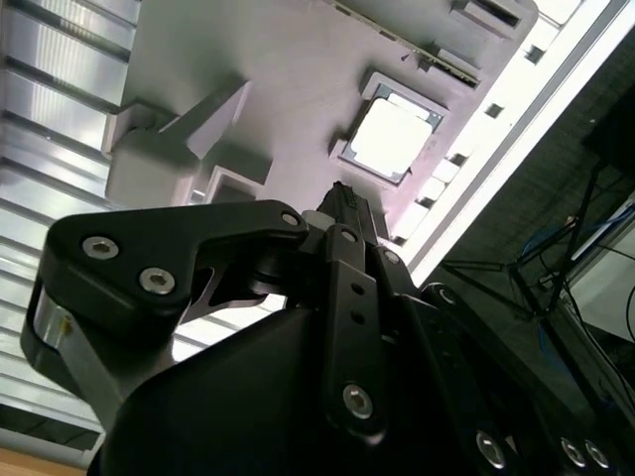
In terms of distance to the camera, between the fixture at (287, 89) and the point at (587, 416) the larger belongs to the point at (587, 416).
Relative to the camera, the cpu at (390, 140) sits at a depth of 0.257 meters.
Of the point at (596, 210) and the point at (433, 149), the one sitting further away is the point at (596, 210).
The distance separating the fixture at (287, 89) and the point at (562, 203) is roughly 1.246 meters.
Of the pair the point at (70, 79) and the point at (532, 360), the one farther out is the point at (532, 360).
